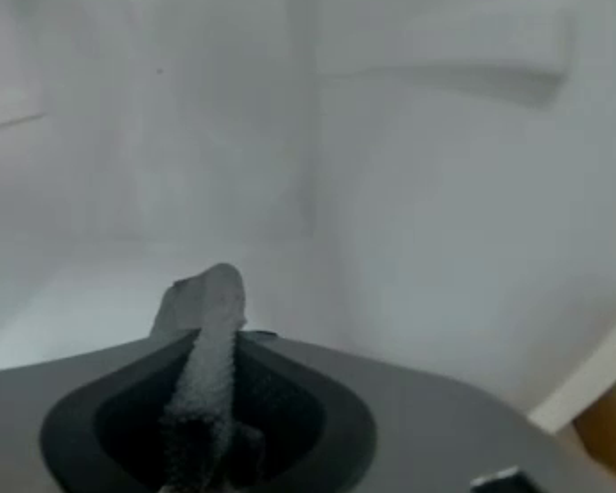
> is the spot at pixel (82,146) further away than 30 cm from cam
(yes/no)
no
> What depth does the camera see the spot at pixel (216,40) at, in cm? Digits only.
12.0
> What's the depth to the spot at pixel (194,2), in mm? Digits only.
104
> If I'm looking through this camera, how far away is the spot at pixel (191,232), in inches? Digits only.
7.3
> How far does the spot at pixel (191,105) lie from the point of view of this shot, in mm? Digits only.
137
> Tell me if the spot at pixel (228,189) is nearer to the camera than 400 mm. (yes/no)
yes
